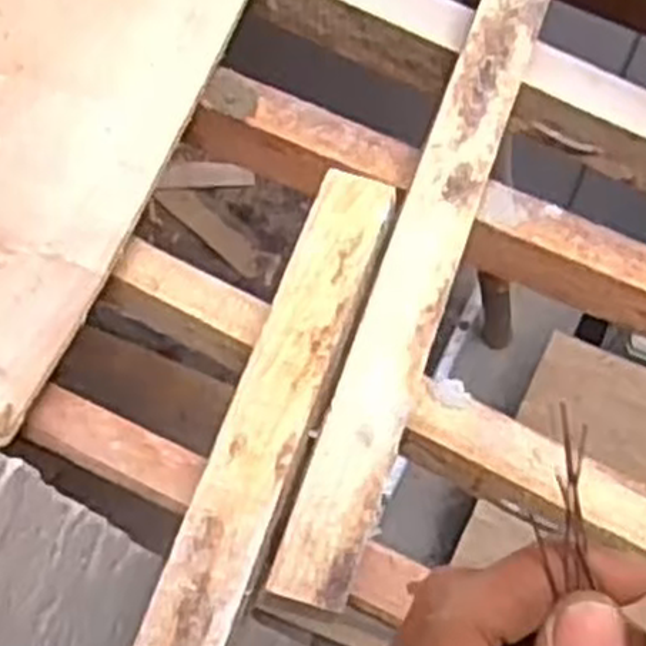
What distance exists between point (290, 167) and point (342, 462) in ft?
0.68

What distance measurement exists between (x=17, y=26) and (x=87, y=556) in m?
0.30

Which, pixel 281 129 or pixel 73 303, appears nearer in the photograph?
pixel 73 303

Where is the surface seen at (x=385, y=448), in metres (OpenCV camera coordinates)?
(0.029, 0.057, 0.469)

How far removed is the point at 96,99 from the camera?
583 mm

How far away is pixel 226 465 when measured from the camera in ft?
1.54

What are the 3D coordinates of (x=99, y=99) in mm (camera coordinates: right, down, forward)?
(-121, -122, 583)

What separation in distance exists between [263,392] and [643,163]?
29.4 centimetres

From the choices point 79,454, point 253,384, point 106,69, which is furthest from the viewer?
point 106,69

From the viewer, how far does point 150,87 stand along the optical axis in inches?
23.05

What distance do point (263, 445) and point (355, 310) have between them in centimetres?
8.0

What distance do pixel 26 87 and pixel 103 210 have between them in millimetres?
95

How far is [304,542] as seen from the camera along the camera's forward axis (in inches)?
17.66

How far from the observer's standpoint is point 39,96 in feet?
1.93

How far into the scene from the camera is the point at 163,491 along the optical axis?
1.735 feet

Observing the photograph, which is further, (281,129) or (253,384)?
(281,129)

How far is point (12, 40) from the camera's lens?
604 millimetres

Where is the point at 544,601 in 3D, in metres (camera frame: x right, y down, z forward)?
(0.042, 0.053, 0.192)

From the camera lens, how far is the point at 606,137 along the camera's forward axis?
0.62 metres

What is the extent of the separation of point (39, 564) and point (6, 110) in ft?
0.86

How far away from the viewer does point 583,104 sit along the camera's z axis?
61.1 cm

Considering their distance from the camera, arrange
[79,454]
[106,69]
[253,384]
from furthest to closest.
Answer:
1. [106,69]
2. [79,454]
3. [253,384]
